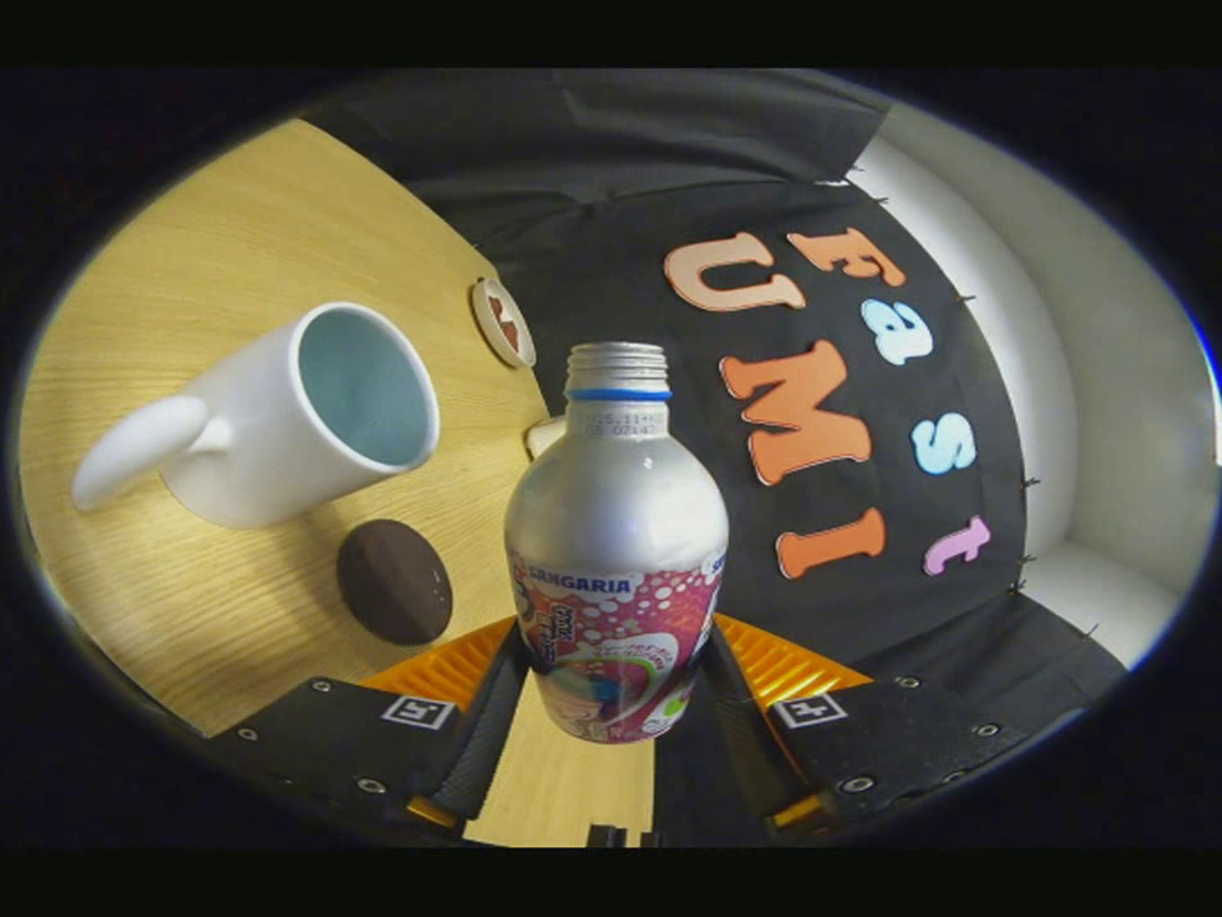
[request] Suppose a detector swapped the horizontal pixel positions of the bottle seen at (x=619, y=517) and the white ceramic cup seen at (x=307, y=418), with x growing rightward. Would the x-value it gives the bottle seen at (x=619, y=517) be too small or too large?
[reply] too small
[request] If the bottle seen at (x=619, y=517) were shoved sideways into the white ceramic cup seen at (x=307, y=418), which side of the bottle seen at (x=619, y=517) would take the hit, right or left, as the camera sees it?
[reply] left
